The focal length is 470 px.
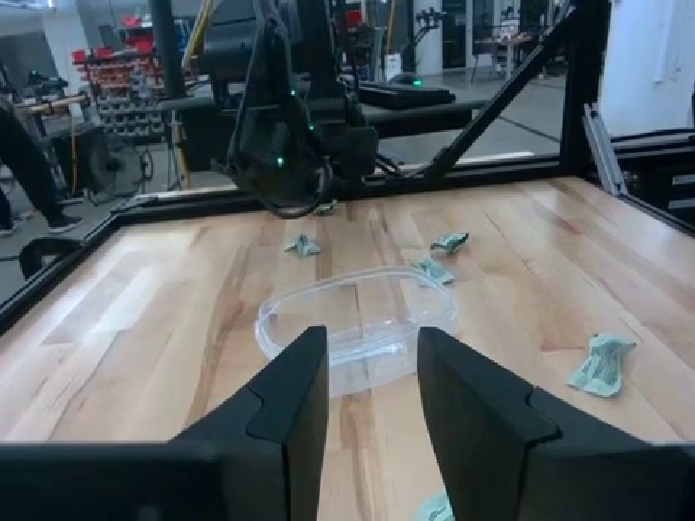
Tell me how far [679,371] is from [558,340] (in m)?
0.079

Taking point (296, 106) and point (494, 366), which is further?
point (296, 106)

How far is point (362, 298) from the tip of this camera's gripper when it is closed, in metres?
0.342

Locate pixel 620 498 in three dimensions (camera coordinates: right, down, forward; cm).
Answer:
(2.5, 2.2, 4.3)

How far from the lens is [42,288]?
52.7cm

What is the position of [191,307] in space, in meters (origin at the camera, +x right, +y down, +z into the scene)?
(-0.157, 0.047, 0.466)

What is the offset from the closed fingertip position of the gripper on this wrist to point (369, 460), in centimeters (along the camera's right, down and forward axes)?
(0.8, 10.5, 18.1)

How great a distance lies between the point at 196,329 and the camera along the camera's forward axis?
0.429m

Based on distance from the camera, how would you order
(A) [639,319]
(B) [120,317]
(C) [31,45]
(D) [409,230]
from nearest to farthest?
(A) [639,319], (B) [120,317], (D) [409,230], (C) [31,45]

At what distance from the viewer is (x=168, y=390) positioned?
1.174 ft

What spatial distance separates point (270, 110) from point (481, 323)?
0.937 ft

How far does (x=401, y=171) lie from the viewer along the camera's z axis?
0.729 metres

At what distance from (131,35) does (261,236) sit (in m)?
3.421

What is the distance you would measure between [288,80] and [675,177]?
628 mm

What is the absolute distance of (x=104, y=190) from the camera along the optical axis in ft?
10.457

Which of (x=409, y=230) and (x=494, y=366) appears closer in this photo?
(x=494, y=366)

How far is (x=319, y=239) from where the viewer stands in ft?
1.947

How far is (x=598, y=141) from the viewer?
66.1 cm

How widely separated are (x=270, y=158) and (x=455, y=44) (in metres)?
3.996

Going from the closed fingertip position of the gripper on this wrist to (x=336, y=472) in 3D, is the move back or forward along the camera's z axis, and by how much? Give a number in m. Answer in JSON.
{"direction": "forward", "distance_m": 0.175}

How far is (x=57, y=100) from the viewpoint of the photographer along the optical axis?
315.2cm

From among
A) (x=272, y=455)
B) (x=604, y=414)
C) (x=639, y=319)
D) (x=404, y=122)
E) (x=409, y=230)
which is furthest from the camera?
(x=404, y=122)

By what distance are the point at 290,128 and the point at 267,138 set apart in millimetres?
31

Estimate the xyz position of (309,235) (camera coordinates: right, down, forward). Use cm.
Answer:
(-5.0, -3.3, 60.6)

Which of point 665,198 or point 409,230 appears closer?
point 409,230

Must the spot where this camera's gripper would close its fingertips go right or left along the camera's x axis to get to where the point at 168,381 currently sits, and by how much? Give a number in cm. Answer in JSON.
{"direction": "left", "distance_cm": 14.9}

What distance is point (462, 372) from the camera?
0.081 metres
